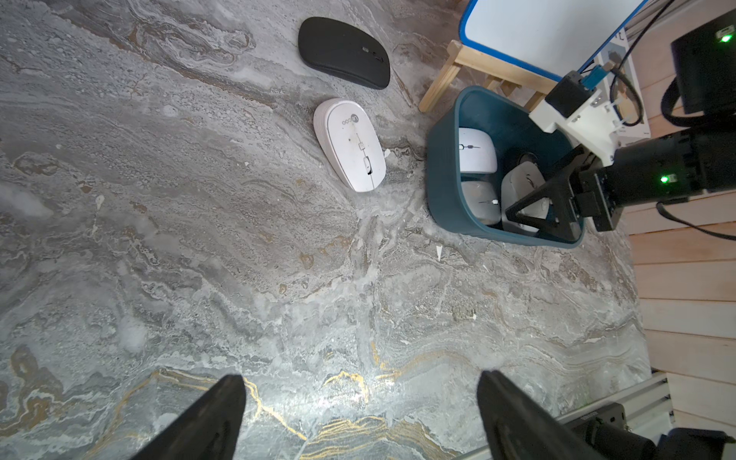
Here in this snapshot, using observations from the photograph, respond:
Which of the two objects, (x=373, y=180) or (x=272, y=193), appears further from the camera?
(x=373, y=180)

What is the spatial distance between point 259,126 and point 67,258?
0.170 m

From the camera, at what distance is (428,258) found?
1.017 feet

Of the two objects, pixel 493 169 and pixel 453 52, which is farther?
pixel 493 169

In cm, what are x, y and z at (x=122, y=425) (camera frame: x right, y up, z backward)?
(-16.7, -12.5, -17.9)

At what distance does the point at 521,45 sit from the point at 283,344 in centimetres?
38.2

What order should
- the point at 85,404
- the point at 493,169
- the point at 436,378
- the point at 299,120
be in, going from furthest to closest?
the point at 493,169 → the point at 436,378 → the point at 299,120 → the point at 85,404

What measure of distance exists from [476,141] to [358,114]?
168 mm

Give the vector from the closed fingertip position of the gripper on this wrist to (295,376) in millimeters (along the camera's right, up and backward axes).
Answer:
(-59, -68, -134)

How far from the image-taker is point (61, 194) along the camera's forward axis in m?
0.183

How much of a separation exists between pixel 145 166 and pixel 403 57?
31.4cm

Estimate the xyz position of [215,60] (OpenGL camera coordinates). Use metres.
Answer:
(-0.136, 0.152, -0.240)

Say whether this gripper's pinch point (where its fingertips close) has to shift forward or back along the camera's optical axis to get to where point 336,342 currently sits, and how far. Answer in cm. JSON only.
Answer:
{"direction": "forward", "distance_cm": 15.4}

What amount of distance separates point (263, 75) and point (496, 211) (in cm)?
30.8

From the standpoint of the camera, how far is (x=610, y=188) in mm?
262

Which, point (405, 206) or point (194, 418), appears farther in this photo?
point (405, 206)

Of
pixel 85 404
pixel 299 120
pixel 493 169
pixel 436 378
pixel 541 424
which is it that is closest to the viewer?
pixel 541 424

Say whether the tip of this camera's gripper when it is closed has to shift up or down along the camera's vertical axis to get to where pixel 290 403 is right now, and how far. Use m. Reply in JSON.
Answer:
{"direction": "down", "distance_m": 0.088}

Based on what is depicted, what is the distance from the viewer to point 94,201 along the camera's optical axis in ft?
0.623

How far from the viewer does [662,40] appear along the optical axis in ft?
1.839

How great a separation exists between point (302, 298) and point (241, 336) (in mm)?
57

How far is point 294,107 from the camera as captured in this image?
26.7 centimetres

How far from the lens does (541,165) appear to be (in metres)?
0.403

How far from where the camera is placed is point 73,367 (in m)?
0.173

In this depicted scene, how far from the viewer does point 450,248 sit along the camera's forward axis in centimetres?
32.6

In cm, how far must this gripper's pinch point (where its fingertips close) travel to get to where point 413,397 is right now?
21.8

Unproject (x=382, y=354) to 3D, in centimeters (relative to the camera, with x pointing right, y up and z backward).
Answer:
(2.2, -11.7, -26.7)
